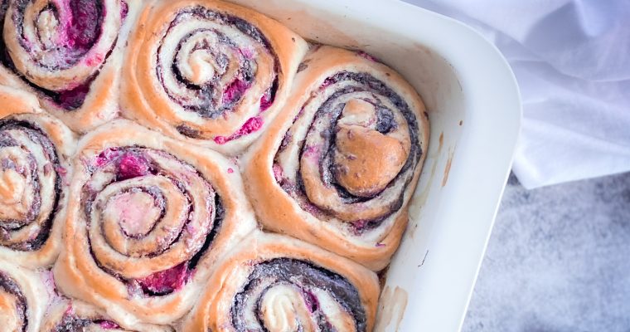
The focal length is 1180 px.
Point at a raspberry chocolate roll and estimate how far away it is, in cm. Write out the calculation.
Pixel: (341, 158)
Edge pixels: (327, 247), (360, 53)
Size in the image = √((360 - 327)² + (247 - 53)²) = 197 px
True size ≈ 8.0 cm
Depth = focal length × true size / size in the image = 1180 × 8.0 / 197 = 47.9 cm
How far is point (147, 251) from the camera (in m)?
0.464
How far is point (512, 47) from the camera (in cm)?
57.0
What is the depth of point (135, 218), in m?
0.464
